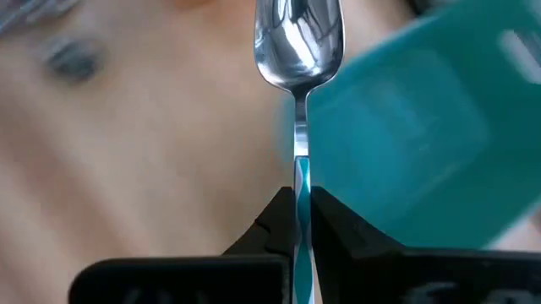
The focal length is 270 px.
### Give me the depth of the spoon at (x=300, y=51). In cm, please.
10.9

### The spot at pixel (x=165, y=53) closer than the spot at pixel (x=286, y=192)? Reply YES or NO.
NO

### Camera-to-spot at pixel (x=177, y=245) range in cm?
21.1

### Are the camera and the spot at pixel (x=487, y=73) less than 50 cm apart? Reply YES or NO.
YES

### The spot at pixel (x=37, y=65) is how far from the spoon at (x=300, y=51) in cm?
22.1

